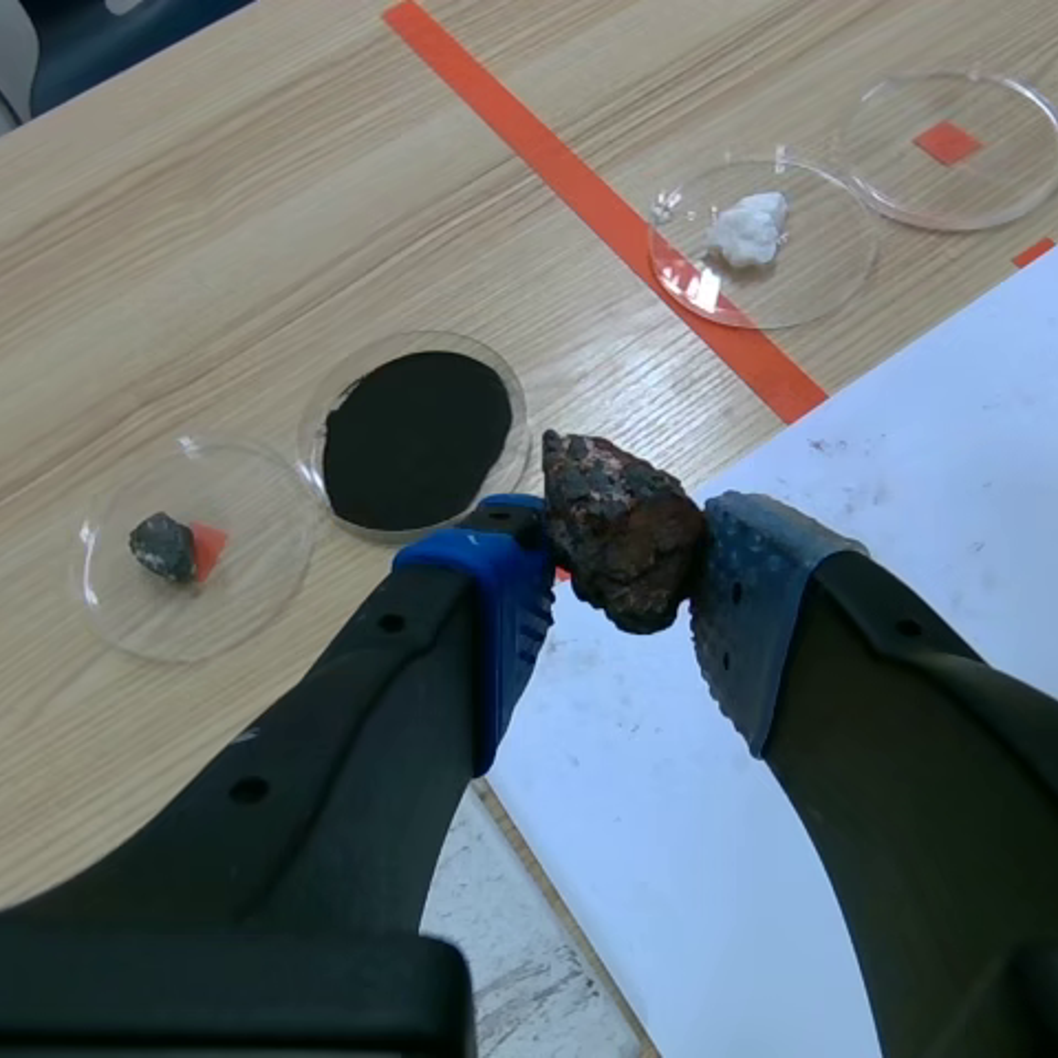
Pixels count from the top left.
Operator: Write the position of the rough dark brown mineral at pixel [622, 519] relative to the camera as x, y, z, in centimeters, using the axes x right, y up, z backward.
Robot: (1.1, 0.4, -13.5)
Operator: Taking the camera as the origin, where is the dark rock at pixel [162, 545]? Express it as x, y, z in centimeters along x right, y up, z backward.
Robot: (-14.0, 0.0, -31.1)
